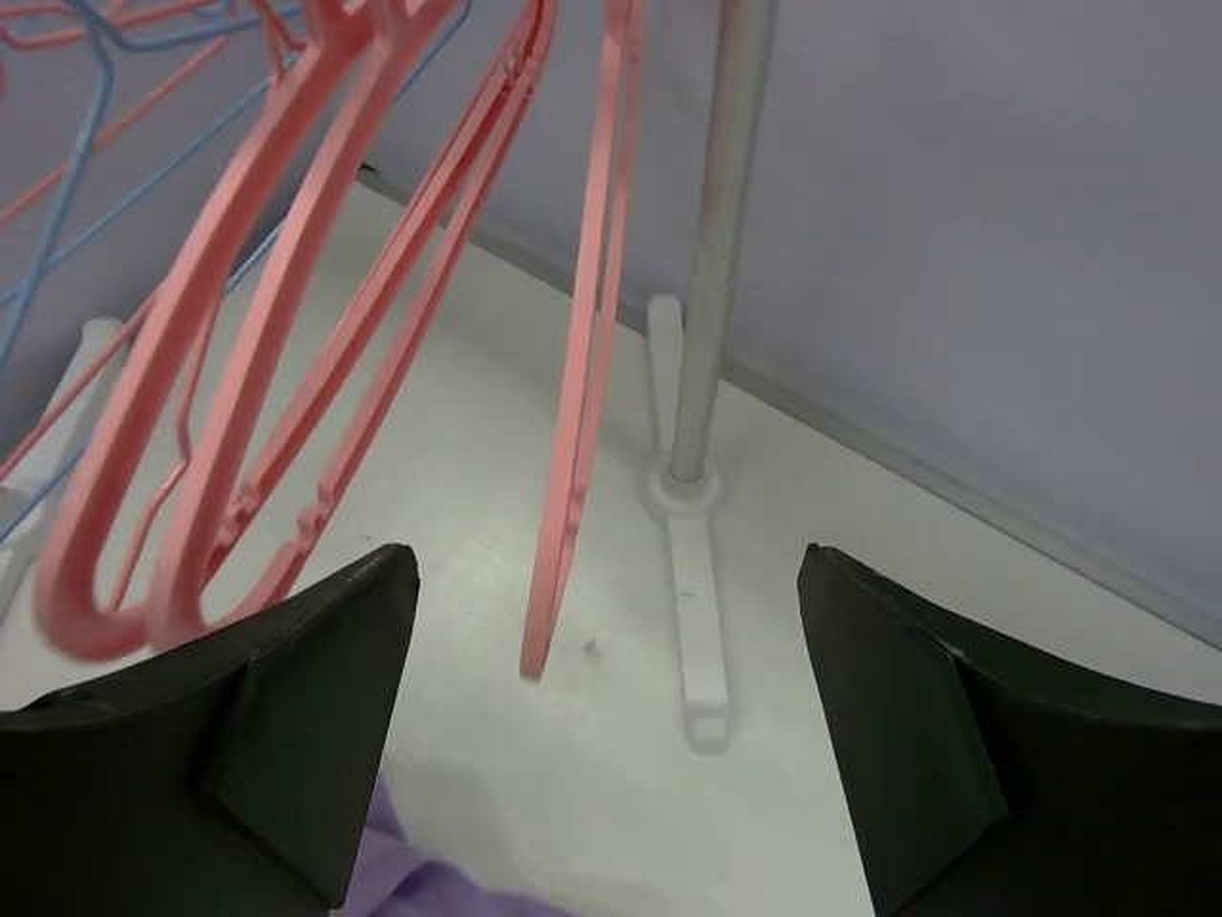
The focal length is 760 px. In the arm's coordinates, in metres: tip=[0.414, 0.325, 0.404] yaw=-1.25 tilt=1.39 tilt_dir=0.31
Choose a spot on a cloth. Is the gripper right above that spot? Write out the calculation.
Cloth: pixel (396, 879)
Spot straight below the gripper: (597, 797)
Error right in the image ≈ -0.110 m
Error up in the image ≈ -0.050 m
Image right, in the arm's axes = (cos(yaw), sin(yaw)) = (cos(-1.25), sin(-1.25)) = (0.315, -0.949)
Image up, in the arm's axes = (-sin(yaw), cos(yaw)) = (0.949, 0.315)
Move = error right * image right + error up * image up = -0.110 * (0.315, -0.949) + (-0.050) * (0.949, 0.315) = (-0.082, 0.089) m
Target = tip + move = (0.414, 0.325) + (-0.082, 0.089) = (0.332, 0.414) m
Distance to move = sqrt((-0.082)^2 + 0.089^2) = 0.121 m
Lined up (within 0.02 m)? 0.121 >= 0.02, so no
